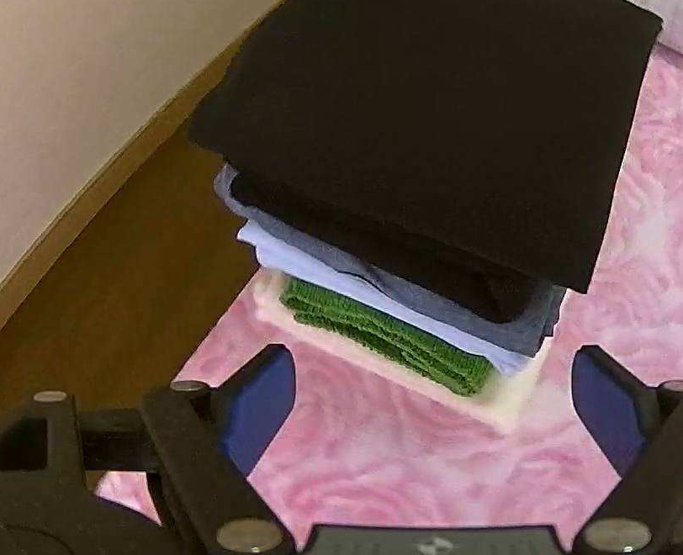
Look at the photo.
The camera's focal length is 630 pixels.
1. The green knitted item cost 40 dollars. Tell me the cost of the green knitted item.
40 dollars
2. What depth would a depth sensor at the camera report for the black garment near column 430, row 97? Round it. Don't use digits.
Thirty-five centimetres
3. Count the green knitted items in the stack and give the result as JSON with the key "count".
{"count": 1}
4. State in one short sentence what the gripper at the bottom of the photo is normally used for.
It is used for grasping and holding objects.
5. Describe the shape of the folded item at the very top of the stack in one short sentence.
It is folded into a flat, roughly rectangular shape.
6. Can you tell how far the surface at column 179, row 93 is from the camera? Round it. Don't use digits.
One hundred fifty-four centimetres
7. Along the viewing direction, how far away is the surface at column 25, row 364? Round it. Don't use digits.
One hundred twenty-eight centimetres
